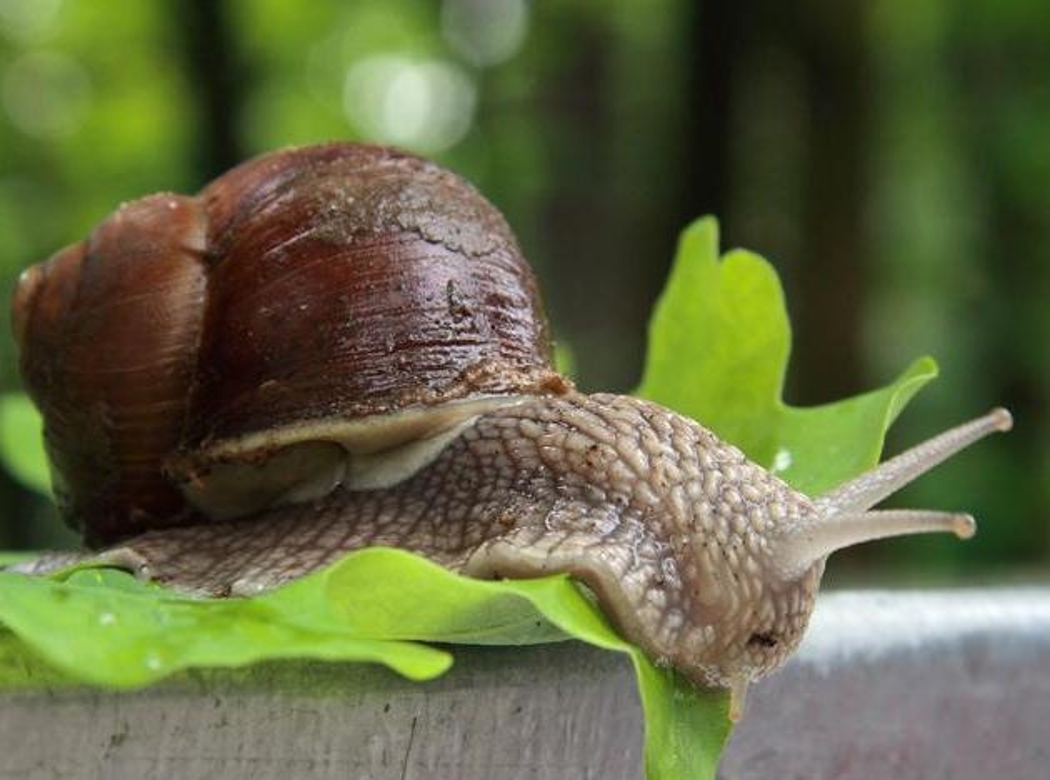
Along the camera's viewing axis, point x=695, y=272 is 20.2 centimeters out.
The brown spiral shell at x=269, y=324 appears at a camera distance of 16.9 centimeters.
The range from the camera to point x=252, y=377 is 16.9 centimeters.
